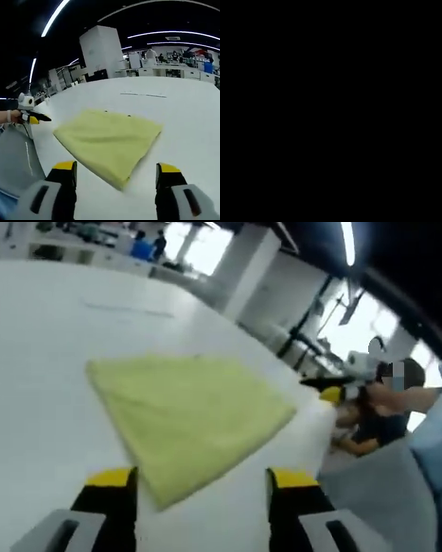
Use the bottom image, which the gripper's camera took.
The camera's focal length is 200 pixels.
<question>Please report the distance between the lens and pixel 191,295.</question>
<answer>111.7 cm</answer>
<question>If you stretched a string from pixel 102,295 straight to pixel 236,302, how long would it be?</question>
<answer>419.6 cm</answer>
<question>I need to know if pixel 232,256 is closer than 900 cm to the camera. Write 1 for yes and 0 for no.</question>
<answer>1</answer>
<question>how far away is pixel 102,295 from the camera in this shot</question>
<answer>46.1 cm</answer>
<question>Now find how far pixel 256,265 is from pixel 191,295.</question>
<answer>364.9 cm</answer>
<question>What is the depth value of pixel 256,265?</question>
<answer>388.2 cm</answer>
